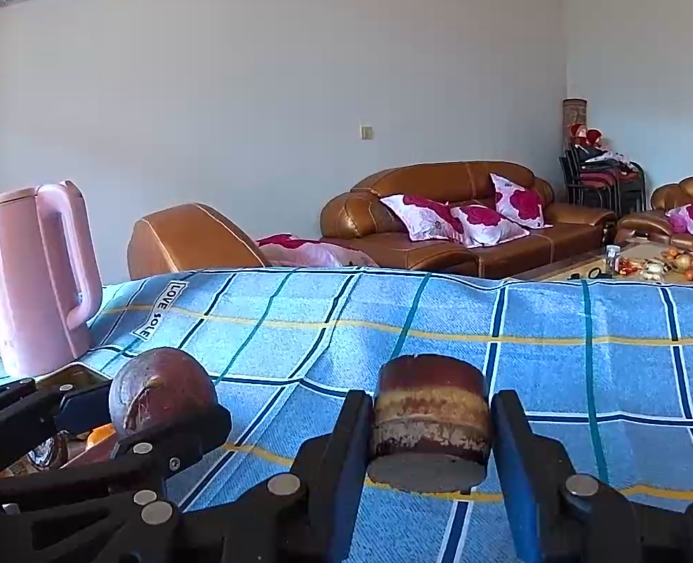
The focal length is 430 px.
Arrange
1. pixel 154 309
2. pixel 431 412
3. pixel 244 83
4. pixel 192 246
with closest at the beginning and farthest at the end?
1. pixel 431 412
2. pixel 154 309
3. pixel 192 246
4. pixel 244 83

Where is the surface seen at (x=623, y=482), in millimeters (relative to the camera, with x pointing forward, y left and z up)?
(180, -146, -111)

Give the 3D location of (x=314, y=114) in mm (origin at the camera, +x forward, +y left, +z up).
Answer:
(2586, 228, 1045)

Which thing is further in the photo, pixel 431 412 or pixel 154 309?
pixel 154 309

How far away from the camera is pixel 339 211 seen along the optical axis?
2.561 m

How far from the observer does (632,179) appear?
313.3 centimetres

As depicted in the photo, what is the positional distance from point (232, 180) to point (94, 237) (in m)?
0.865

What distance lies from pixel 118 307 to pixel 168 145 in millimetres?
1936

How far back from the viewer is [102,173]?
79.05 inches

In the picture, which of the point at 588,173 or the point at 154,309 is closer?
the point at 154,309

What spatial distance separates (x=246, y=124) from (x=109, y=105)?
2.734ft

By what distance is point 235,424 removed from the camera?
307 mm

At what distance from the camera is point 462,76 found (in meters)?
3.102

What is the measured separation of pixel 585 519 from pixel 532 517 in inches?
0.40

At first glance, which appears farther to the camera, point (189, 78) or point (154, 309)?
point (189, 78)

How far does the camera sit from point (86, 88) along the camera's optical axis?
1.850m

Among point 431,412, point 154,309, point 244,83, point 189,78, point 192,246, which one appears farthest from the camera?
point 244,83

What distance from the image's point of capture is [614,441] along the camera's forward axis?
0.217 meters

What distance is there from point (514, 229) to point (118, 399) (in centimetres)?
268.1

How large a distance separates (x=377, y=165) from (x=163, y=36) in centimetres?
166.2

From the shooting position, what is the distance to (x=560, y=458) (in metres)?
0.079

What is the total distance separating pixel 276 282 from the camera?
475 millimetres

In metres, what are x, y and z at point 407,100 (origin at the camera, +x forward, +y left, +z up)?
(2.906, -0.402, 1.309)
